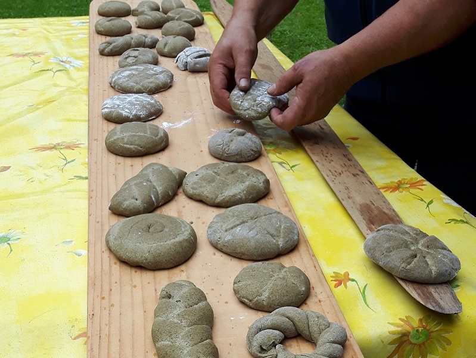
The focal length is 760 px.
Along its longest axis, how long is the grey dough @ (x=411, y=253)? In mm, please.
It's 112 millimeters long.
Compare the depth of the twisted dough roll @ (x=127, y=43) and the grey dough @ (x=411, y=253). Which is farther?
Probably the twisted dough roll.
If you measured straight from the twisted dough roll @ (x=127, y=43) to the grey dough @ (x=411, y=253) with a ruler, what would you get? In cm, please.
Close to 74 centimeters.
